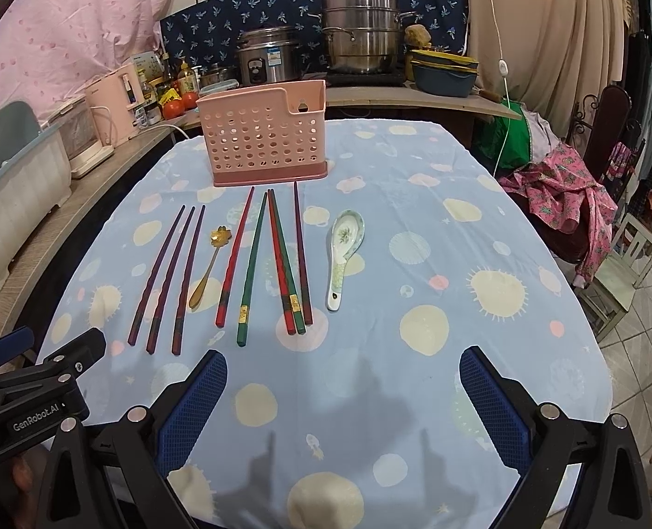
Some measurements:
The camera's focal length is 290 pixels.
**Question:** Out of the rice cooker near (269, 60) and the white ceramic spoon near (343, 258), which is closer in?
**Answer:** The white ceramic spoon.

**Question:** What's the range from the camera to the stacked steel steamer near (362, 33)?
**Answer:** It's about 28.1 inches away.

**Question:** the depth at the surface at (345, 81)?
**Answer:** Somewhere near 33.3 inches.

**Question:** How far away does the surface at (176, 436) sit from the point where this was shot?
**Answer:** The camera is 2.6 inches from the surface at (176, 436).

